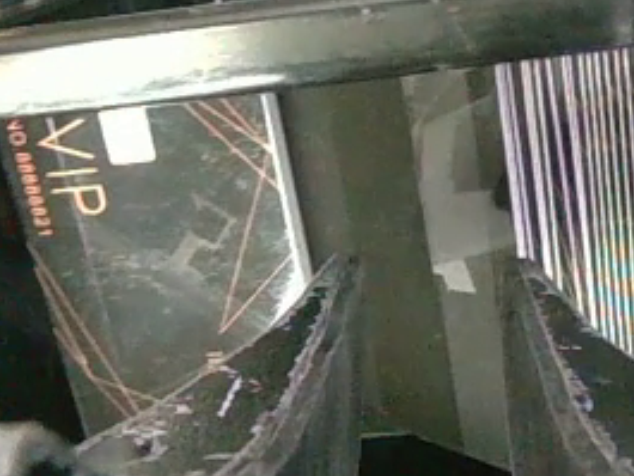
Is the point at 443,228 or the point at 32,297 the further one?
the point at 32,297

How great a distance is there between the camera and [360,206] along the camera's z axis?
0.589ft

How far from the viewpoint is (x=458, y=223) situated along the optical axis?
17.6 centimetres

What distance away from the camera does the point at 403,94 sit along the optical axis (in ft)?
0.55

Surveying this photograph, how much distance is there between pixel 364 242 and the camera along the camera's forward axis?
18.3 cm

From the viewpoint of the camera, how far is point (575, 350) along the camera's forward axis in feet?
0.33

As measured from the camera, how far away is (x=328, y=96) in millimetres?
170

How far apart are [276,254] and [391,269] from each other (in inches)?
0.88

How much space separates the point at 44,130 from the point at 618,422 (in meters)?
0.13

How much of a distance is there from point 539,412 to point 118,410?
127 mm

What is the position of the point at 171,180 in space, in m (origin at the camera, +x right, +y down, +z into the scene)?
(-0.027, -0.011, 0.183)

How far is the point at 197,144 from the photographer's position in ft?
0.59

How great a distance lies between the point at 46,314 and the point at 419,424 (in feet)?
0.27

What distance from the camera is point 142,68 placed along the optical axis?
0.11 metres

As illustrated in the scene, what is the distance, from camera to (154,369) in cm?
20.2

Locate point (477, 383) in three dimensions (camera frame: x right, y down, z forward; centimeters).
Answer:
(3.3, 3.0, 19.2)

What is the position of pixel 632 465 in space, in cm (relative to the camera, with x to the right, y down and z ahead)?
(2.4, 1.7, 6.9)
